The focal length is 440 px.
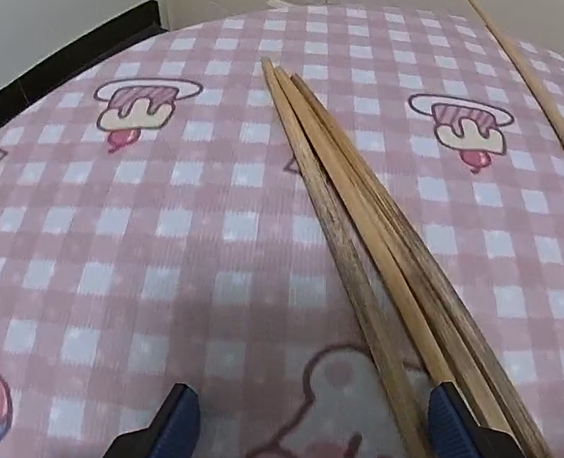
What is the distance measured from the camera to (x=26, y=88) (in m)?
1.246

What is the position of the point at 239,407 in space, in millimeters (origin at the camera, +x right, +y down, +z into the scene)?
(-13, 50, 118)

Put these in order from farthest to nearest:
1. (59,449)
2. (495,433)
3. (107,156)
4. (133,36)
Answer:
(133,36), (107,156), (59,449), (495,433)

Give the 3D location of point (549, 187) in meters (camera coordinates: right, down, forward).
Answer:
(0.119, -0.022, 0.172)

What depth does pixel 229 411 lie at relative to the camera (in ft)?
0.384

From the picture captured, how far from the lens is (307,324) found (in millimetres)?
134

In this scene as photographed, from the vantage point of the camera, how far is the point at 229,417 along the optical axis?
0.382 feet

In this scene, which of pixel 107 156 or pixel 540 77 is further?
pixel 540 77

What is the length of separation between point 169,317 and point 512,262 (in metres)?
0.123

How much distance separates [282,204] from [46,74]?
147.8 centimetres

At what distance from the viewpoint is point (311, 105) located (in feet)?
0.620

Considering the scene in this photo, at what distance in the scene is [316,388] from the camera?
0.400 ft

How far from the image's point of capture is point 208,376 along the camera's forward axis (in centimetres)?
12.3

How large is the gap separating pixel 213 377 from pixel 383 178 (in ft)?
0.324

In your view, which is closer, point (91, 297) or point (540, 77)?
point (91, 297)

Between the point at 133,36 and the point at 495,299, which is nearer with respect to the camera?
the point at 495,299

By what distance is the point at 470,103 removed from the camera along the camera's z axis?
0.202m

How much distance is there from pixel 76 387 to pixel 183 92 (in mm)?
138

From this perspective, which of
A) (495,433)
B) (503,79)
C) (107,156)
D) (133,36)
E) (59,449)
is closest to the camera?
(495,433)

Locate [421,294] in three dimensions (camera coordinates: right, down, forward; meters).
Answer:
(0.045, 0.020, 0.137)

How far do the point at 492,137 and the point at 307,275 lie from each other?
0.382 ft

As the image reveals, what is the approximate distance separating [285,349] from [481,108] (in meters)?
0.156

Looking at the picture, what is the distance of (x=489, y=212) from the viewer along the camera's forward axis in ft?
0.531
